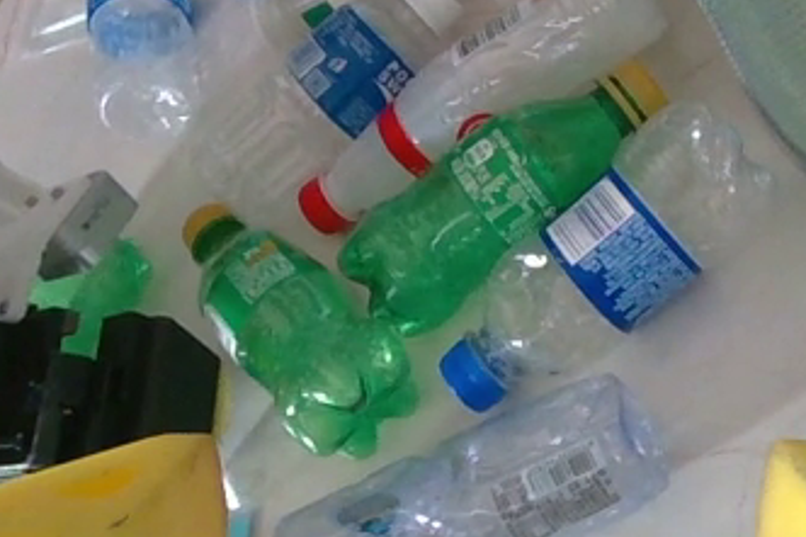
Turn this picture through a half turn: is the yellow cap at pixel (632, 83) then on the right or left of it?
left
Suppose the wrist-camera picture is spun 180 degrees. Of the green bottle at pixel (333, 372) or the yellow cap at pixel (632, 83), which ends up closer to the image's bottom?
the yellow cap
Were the photo printed and hung upside down on a wall, which of the yellow cap at pixel (632, 83) or the white bottle at pixel (680, 202) would be seen nearer the ceiling?
the white bottle
Would sliding the white bottle at pixel (680, 202) a little rightward in the image bring it nearer to the green bottle at pixel (333, 372)?
no
When the wrist drifts right in the image from above the yellow cap at pixel (632, 83), is it going away from or toward the green bottle at pixel (333, 372)?
away from
